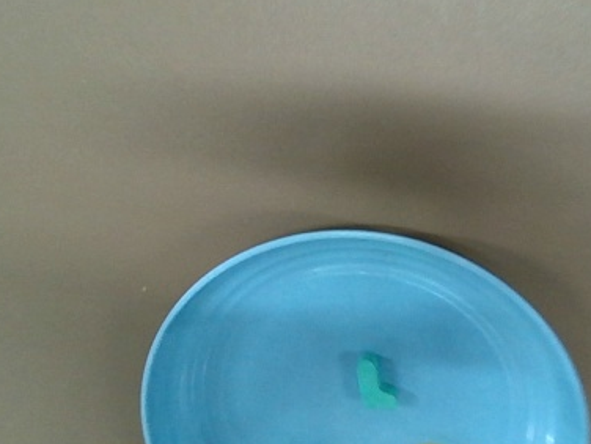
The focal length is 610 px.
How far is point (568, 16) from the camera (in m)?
0.224
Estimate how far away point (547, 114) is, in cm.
23.7
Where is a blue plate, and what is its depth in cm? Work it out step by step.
Pixel: (250, 375)
Edge pixels: (143, 418), (587, 418)
Size in the image = 587 − 143 = 444 px
True size ≈ 19.5 cm
Distance = focal length × true size / size in the image = 610 × 19.5 / 444 = 26.8 cm
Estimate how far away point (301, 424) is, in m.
0.296
